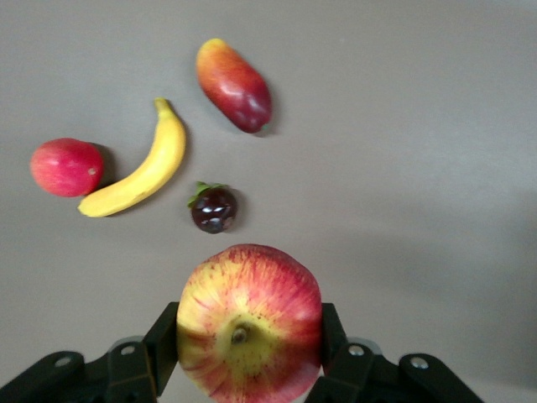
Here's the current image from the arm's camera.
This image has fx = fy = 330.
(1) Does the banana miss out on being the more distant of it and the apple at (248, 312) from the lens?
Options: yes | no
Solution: no
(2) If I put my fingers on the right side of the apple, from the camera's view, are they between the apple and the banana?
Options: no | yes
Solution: no
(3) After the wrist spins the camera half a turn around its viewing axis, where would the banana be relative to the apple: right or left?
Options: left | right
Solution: right
